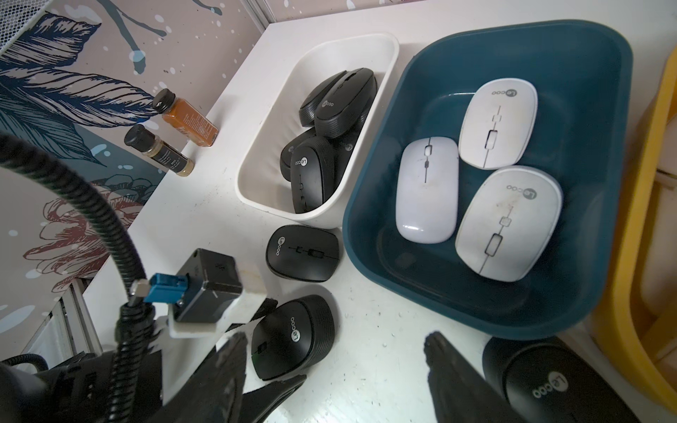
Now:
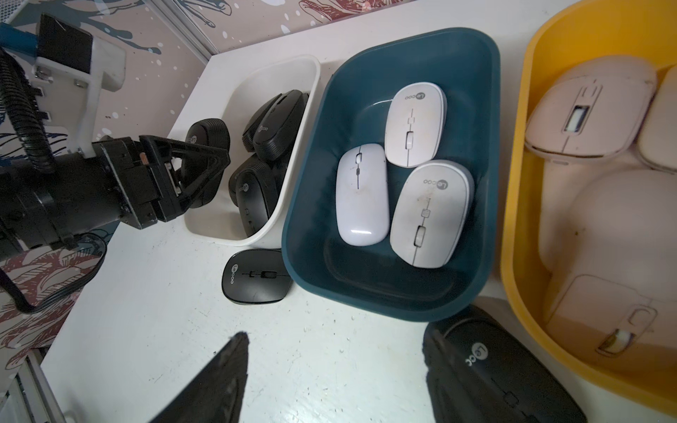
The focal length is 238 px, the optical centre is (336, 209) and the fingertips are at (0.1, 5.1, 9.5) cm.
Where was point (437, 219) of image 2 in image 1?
[517, 230]
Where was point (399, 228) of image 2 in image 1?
[469, 232]
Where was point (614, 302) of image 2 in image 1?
out of view
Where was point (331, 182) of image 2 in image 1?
[393, 171]
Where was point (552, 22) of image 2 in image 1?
out of view
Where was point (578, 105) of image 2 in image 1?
out of view
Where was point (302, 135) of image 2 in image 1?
[372, 118]
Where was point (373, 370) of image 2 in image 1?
[418, 372]
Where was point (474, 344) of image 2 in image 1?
[551, 372]
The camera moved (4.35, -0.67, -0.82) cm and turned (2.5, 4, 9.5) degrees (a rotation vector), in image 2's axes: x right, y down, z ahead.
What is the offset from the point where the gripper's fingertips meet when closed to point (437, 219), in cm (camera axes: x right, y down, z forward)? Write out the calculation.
Same point in image 1: (517, 230)
Lens distortion: small
Corrected for the turn = (517, 230) rotated by (-2.5, -4, -9.5) degrees = (494, 212)
Disparity in x = 494 − 437 = 57 px
Pixels from centre = 494 − 336 = 158 px
Depth = (focal length × move right − pixels from centre × move ahead) / disparity = (238 × 4.35 − 158 × (-0.82)) / 57 = (1035.3 − (-129.56)) / 57 = 1164.86 / 57 = 20.4 cm
Right of the camera = (x − centre x) × depth / focal length = (437 − 336) × 20.4 / 238 = 8.7 cm
Down from the camera = (y − centre y) × depth / focal length = (219 − 209) × 20.4 / 238 = 0.9 cm
Offset = (right, down, depth) − fingertips = (8.7, 0.9, 20.4) − (0.1, 5.1, 9.5) = (8.6, -4.2, 10.9) cm
Would closing now pinch that exact spot? no
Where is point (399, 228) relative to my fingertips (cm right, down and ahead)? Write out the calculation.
Same point in image 1: (469, 232)
Lens distortion: small
Corrected for the turn = (469, 232) rotated by (-2.5, -4, -9.5) degrees = (451, 221)
Disparity in x = 451 − 399 = 52 px
Pixels from centre = 451 − 336 = 115 px
Depth = (focal length × move right − pixels from centre × move ahead) / disparity = (238 × 4.35 − 115 × (-0.82)) / 52 = (1035.3 − (-94.3)) / 52 = 1129.6 / 52 = 21.7 cm
Right of the camera = (x − centre x) × depth / focal length = (399 − 336) × 21.7 / 238 = 5.7 cm
Down from the camera = (y − centre y) × depth / focal length = (228 − 209) × 21.7 / 238 = 1.7 cm
Offset = (right, down, depth) − fingertips = (5.7, 1.7, 21.7) − (0.1, 5.1, 9.5) = (5.6, -3.4, 12.2) cm
Would closing now pinch that exact spot? no
